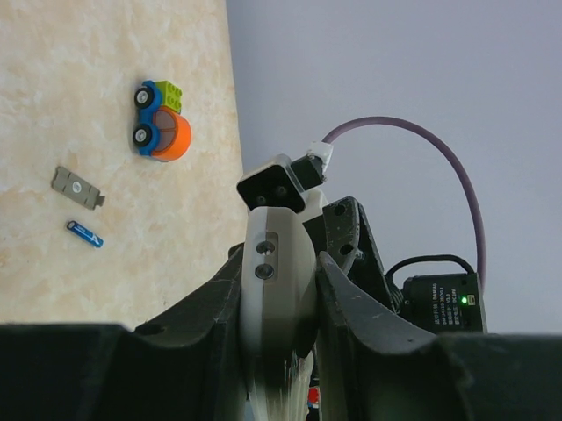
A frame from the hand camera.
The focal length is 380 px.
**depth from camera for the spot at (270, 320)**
9.6 centimeters

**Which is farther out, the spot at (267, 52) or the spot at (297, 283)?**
the spot at (267, 52)

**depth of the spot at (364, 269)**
22.0 centimeters

